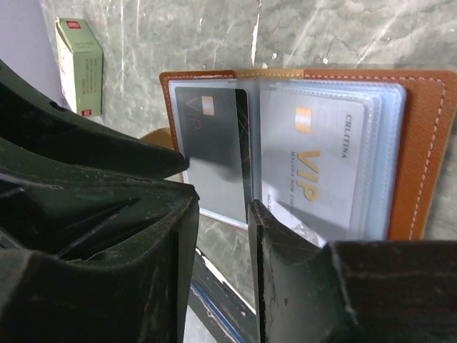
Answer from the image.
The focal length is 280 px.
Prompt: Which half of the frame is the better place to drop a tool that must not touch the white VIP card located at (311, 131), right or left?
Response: left

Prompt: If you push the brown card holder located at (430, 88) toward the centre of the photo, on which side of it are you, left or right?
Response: right

